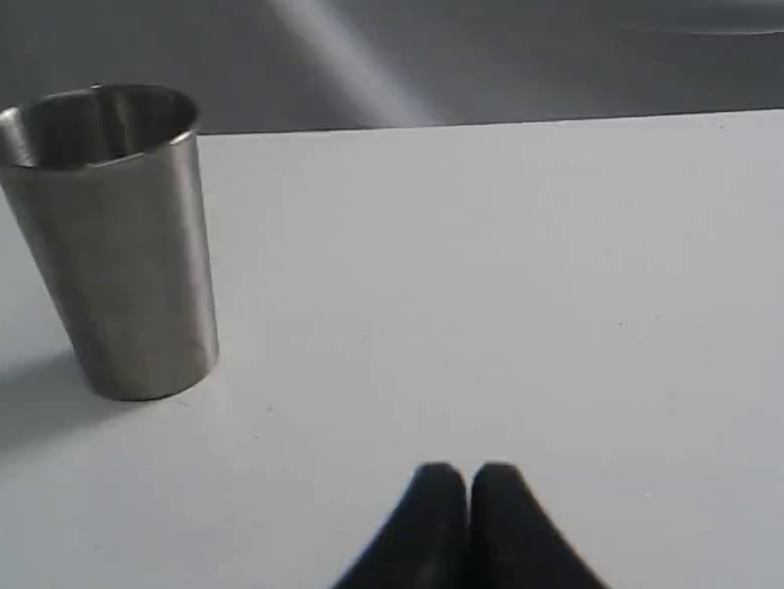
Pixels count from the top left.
the cup seen at [107, 240] tip-to-tip length: 14.1 cm
width (the cup seen at [107, 240]): 7.3 cm
distance camera to the cup seen at [107, 240]: 35.8 cm
